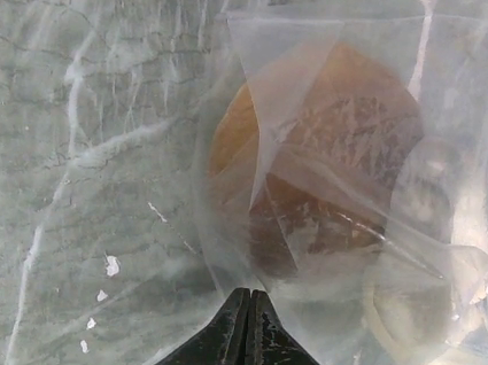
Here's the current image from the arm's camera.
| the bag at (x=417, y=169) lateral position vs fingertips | Right 4.6 centimetres. |
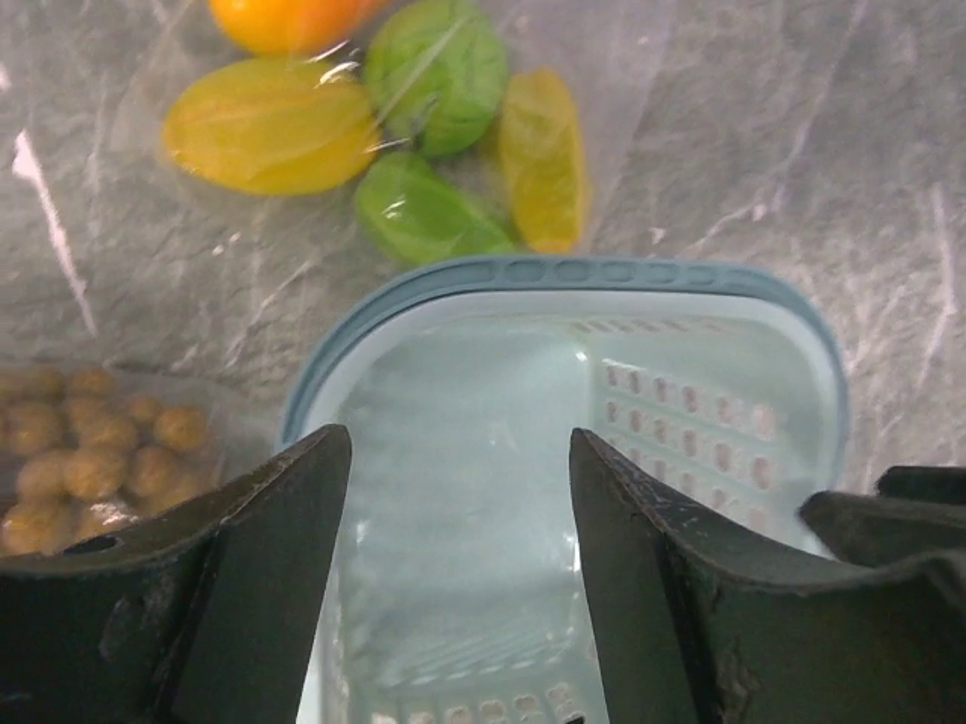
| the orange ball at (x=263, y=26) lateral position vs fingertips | Left 9.8 centimetres. |
